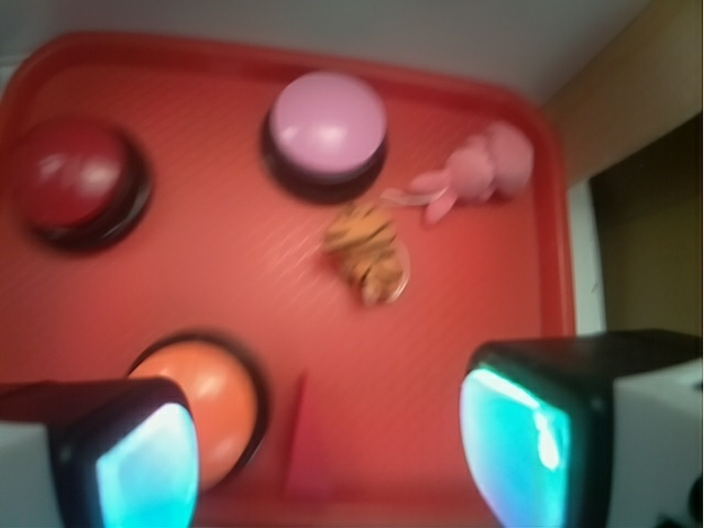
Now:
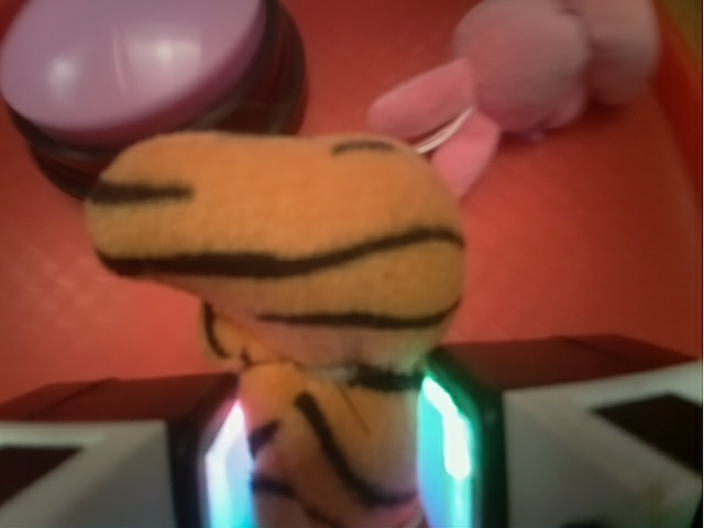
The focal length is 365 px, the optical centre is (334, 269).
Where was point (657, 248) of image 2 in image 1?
[527, 253]
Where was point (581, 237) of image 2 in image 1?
[490, 240]
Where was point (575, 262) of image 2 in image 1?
[485, 251]
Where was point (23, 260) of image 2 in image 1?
[226, 198]
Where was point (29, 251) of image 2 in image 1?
[230, 194]
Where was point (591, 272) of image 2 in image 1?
[491, 257]
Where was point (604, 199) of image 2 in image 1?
[506, 225]
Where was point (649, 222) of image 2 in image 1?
[526, 240]
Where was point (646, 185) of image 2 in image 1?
[530, 222]
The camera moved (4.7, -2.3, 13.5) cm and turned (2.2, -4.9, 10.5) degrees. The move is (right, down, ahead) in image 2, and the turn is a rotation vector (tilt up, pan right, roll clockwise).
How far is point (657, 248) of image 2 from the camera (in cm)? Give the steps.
In image 1: (527, 253)
Lens distortion: too large to triangulate
Depth: about 12.3 cm
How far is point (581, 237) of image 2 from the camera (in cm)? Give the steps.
In image 1: (490, 240)
Lens distortion: too large to triangulate
Depth: about 12.2 cm
